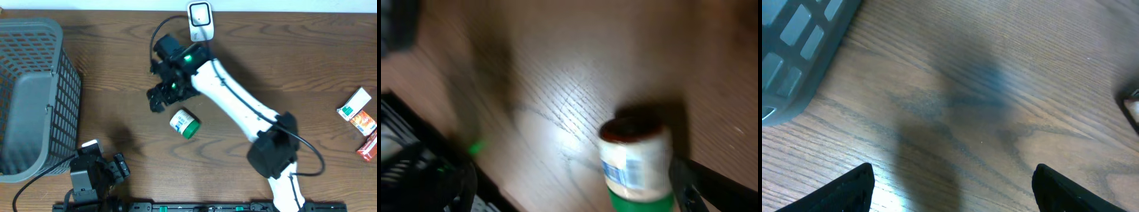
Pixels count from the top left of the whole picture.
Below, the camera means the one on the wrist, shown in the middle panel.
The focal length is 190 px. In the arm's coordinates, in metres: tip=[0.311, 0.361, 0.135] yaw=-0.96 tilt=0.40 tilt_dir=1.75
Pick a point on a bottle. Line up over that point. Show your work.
Bottle: at (634, 165)
Going straight down, the gripper lands at: (611, 106)
Gap right in the image: about 0.032 m
Gap up in the image: about -0.031 m
Image right, in the arm's axes = (cos(yaw), sin(yaw)) = (cos(-0.96), sin(-0.96)) = (0.574, -0.819)
Image up, in the arm's axes = (-sin(yaw), cos(yaw)) = (0.819, 0.574)
Move = gap right * image right + gap up * image up = 0.032 * (0.574, -0.819) + (-0.031) * (0.819, 0.574) = (-0.007, -0.044) m
Target = tip + move = (0.311, 0.361) + (-0.007, -0.044) = (0.304, 0.317) m
Distance to move = sqrt((-0.007)^2 + (-0.044)^2) = 0.045 m
Lined up before moving (within 0.02 m)? 0.045 >= 0.02, so no
